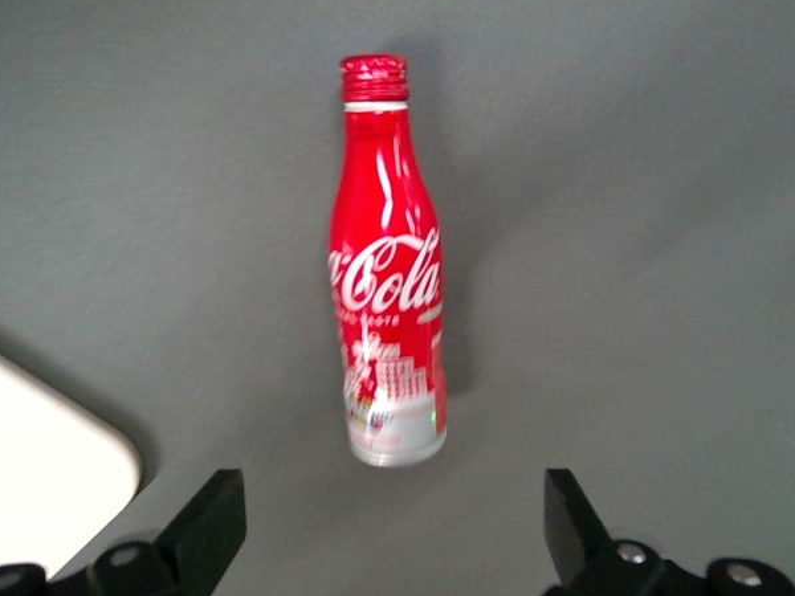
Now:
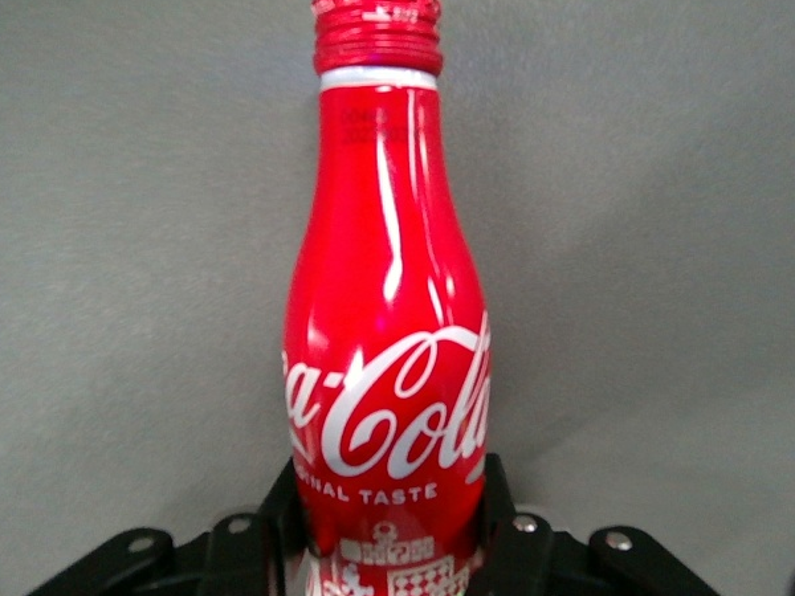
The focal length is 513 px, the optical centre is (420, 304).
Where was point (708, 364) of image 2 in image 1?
[588, 255]
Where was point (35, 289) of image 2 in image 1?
[152, 231]
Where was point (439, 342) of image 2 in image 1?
[397, 243]
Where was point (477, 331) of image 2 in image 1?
[424, 239]
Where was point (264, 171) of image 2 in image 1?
[289, 146]
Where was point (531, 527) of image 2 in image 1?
on the gripper
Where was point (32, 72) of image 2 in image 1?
[139, 93]
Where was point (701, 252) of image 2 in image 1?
[578, 180]
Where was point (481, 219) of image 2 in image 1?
[431, 168]
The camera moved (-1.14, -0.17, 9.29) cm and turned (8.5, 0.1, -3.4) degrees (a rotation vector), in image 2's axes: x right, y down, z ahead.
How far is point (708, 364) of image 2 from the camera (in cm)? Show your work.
Match in image 1: (588, 255)
Lens distortion: small
With the camera's turn undone = (588, 255) rotated by (-8.5, -0.1, 3.4) degrees = (587, 341)
Parallax in x = 587 - 708 = -121 px
Pixels from centre = 587 - 420 = 167 px
Depth = (focal length · move right - pixels from centre · move ahead) / parallax = (513 · (-1.14) - 167 · 9.29) / (-121) = (-584.82 - 1551.43) / (-121) = -2136.25 / (-121) = 17.7 cm
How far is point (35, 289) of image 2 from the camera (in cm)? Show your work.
Match in image 1: (152, 231)
Lens distortion: small
With the camera's turn undone = (152, 231) rotated by (-8.5, -0.1, 3.4) degrees = (157, 292)
Parallax in x = 157 - 35 = 122 px
Pixels from centre = 157 - 420 = -263 px
Depth = (focal length · move right - pixels from centre · move ahead) / parallax = (513 · (-1.14) - (-263) · 9.29) / 122 = (-584.82 - (-2443.27)) / 122 = 1858.45 / 122 = 15.2 cm
